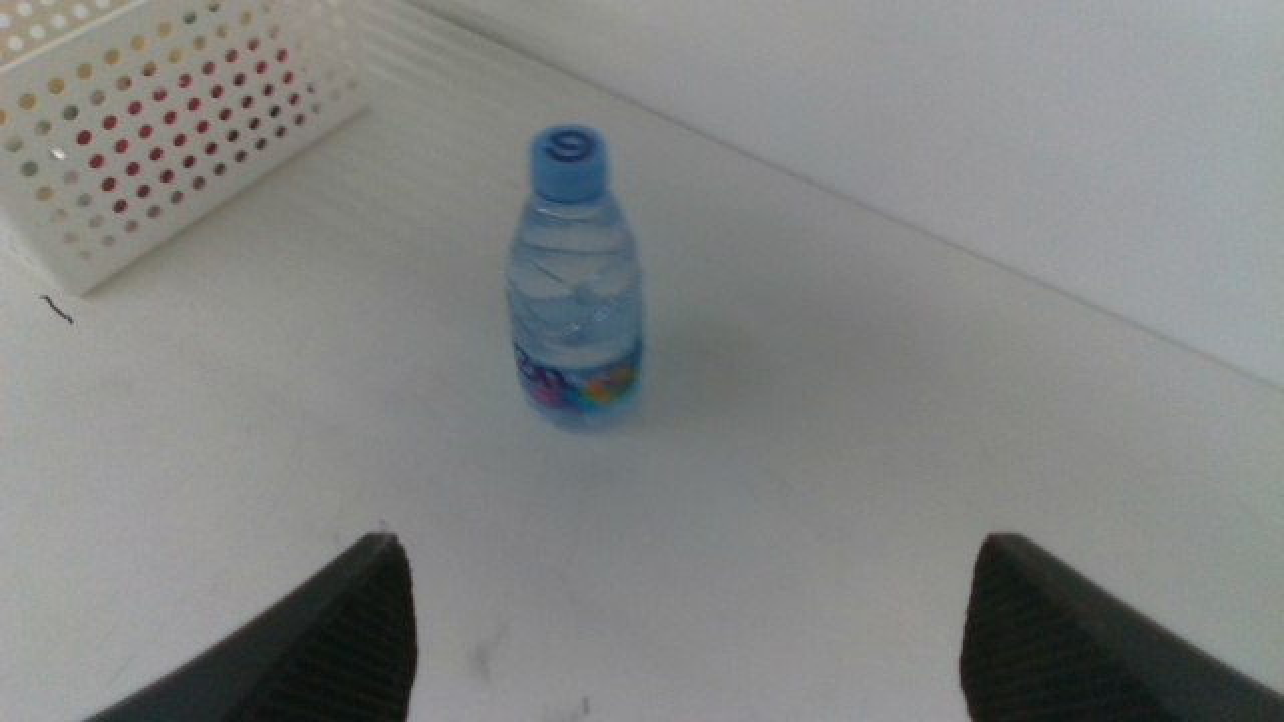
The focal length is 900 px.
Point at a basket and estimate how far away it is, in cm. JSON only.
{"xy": [167, 93], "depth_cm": 48.3}
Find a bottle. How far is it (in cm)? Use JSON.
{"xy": [572, 251], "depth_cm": 37.6}
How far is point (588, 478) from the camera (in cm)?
45.6
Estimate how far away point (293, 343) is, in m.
0.503
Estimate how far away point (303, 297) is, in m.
0.526
